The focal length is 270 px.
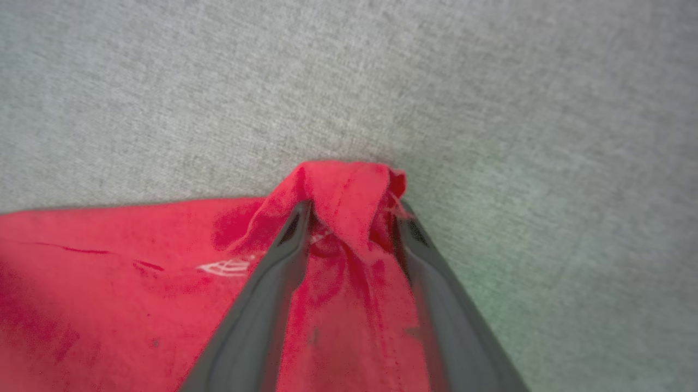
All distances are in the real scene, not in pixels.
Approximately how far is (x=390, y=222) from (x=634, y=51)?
0.312 feet

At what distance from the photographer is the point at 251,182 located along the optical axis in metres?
0.096

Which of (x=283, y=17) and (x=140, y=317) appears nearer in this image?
(x=283, y=17)

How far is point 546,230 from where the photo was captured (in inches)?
3.50

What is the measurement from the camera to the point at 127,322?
0.359 feet

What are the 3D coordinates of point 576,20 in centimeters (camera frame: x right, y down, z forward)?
(7.1, -5.4, 7.9)

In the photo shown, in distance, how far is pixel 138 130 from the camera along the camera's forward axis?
0.097 m

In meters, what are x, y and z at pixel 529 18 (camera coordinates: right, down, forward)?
(0.057, -0.054, 0.080)

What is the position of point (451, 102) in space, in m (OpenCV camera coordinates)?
(0.033, -0.029, 0.085)

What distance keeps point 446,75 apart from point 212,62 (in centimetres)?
7.9

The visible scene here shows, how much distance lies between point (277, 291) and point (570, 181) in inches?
3.84

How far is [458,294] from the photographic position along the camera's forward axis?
66 millimetres

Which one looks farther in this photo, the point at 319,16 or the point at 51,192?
the point at 51,192

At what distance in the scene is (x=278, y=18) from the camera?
0.285 feet

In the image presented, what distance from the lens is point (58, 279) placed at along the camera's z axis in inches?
4.38

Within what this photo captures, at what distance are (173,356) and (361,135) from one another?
122mm

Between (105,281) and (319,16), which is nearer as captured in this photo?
(319,16)

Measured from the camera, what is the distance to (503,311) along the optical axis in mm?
95

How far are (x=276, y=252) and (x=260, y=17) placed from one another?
0.253ft

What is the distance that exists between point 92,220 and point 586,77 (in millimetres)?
189

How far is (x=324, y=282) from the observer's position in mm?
99
